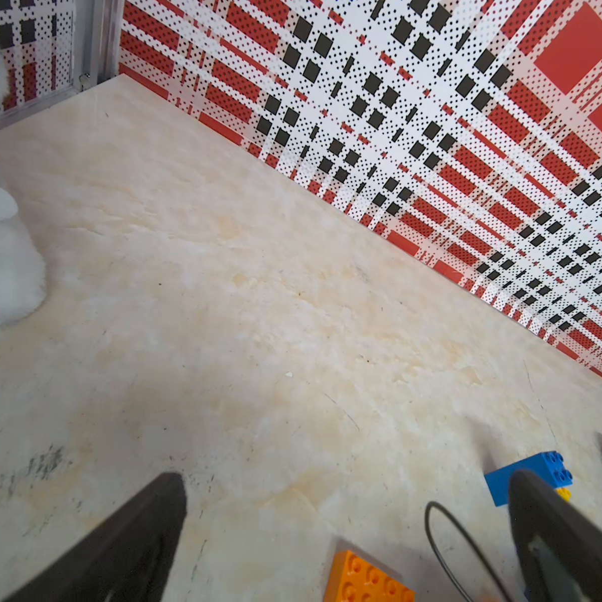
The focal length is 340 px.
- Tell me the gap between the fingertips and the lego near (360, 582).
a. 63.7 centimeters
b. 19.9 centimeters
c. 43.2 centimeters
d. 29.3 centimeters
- b
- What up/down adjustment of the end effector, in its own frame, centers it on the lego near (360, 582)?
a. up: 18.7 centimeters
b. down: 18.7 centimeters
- b
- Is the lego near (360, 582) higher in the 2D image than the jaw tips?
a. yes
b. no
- b
